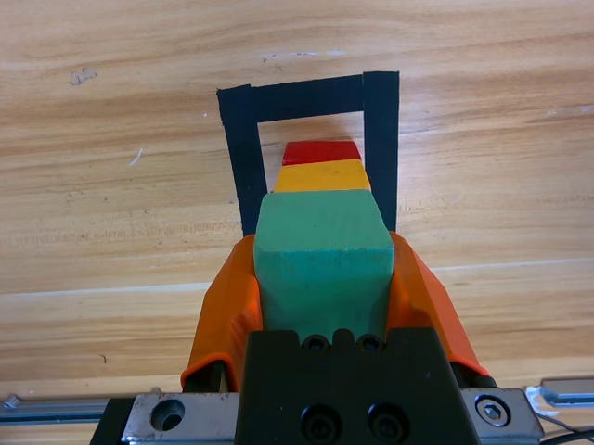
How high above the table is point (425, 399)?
17.3 cm
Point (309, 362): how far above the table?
16.4 cm
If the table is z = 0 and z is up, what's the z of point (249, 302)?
13.6 cm
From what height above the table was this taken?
21.9 cm
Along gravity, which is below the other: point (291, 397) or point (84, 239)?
point (84, 239)
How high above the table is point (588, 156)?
0.0 cm
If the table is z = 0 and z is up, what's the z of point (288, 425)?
17.7 cm
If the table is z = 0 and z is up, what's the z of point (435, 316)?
14.4 cm
